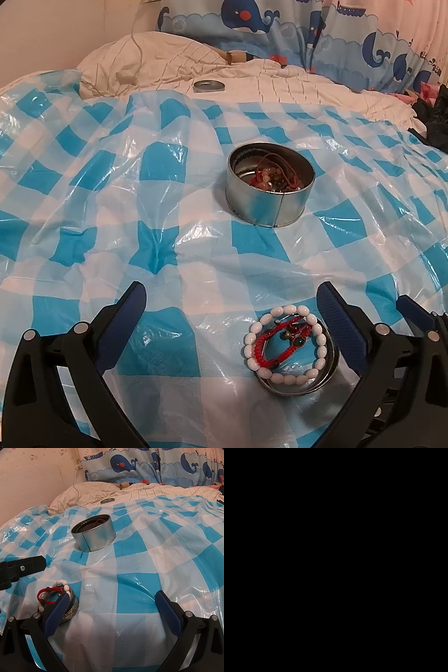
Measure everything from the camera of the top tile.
Would you say the surface at 319,101 is behind the surface at 197,170, depth-wise, from the camera's view? Answer yes or no.

yes

the depth at the round metal tin at pixel 269,192? A rough figure will do.

Estimated at 0.19m.

depth from camera for the blue-and-white checked plastic sheet at pixel 59,192
A rough figure will do.

I'd estimate 0.21m.

